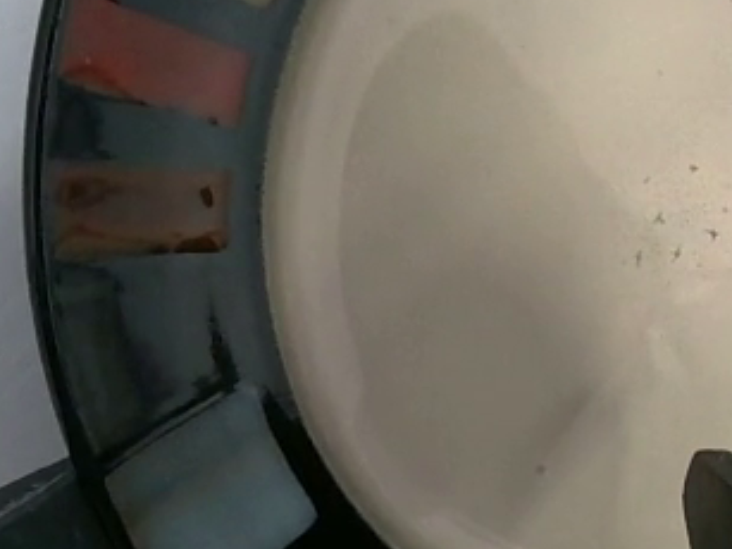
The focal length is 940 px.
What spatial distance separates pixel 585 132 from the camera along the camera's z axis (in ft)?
0.53

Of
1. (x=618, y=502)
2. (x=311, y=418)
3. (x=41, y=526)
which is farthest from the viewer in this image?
(x=618, y=502)

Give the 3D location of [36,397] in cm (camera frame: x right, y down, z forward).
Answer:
(-5.0, 1.9, 14.5)

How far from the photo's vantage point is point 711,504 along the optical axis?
130 mm

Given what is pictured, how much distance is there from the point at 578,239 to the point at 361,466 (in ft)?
0.18

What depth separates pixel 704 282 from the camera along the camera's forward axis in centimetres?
17.4

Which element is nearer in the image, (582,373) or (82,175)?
(82,175)

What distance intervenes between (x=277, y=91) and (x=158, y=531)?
65 mm

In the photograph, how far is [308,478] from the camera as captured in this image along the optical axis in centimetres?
14.6

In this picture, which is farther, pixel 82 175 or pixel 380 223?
pixel 380 223

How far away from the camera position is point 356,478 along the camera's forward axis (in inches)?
5.99

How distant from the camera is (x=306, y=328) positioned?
148mm

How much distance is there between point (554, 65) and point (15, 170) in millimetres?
87

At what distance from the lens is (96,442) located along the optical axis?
12.3cm

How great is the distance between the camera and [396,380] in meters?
0.15

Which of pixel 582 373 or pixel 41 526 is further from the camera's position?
pixel 582 373

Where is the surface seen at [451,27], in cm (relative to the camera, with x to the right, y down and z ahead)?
(1.4, -3.9, 15.3)

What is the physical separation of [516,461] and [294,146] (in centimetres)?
6.8

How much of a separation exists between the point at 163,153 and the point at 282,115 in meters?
0.02

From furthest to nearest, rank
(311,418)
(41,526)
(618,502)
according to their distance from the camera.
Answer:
(618,502) > (311,418) > (41,526)

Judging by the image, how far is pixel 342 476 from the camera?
5.95 inches

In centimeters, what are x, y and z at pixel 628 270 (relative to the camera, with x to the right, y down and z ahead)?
(4.8, -0.1, 16.8)
